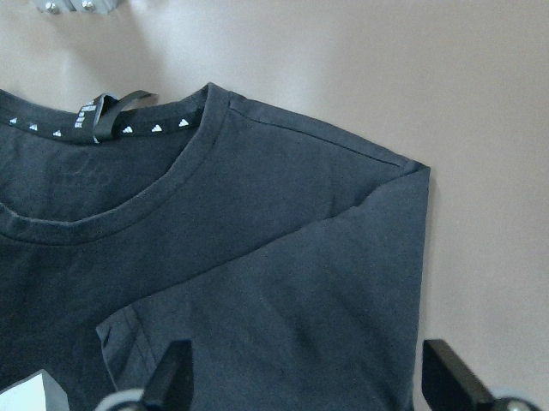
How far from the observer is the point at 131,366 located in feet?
0.77

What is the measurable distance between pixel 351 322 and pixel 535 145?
0.17 m

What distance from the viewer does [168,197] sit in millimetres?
276

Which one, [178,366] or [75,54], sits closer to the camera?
[178,366]

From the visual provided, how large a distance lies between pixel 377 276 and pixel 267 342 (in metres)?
0.07

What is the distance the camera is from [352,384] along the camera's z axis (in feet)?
0.70

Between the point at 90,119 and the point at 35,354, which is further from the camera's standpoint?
the point at 90,119

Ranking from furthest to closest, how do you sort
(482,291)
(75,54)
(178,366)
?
(75,54) > (482,291) > (178,366)

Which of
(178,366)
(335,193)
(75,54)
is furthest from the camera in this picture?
(75,54)

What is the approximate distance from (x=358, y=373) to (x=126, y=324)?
0.14m

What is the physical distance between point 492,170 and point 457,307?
0.10 meters

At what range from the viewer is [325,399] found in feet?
0.69

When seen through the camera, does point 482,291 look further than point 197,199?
No

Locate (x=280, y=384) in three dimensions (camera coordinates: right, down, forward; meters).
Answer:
(0.002, 0.099, 0.218)

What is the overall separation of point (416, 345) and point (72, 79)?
1.088 ft

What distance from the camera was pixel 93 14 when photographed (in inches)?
14.08

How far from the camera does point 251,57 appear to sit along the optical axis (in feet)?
1.05

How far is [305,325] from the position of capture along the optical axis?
229mm

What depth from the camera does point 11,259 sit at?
27.2cm

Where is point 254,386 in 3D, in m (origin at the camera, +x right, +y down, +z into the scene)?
(-0.012, 0.101, 0.219)

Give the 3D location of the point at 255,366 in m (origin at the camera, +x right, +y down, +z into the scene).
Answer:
(-0.011, 0.091, 0.223)

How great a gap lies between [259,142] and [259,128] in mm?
12

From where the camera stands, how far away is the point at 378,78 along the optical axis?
30.1 cm
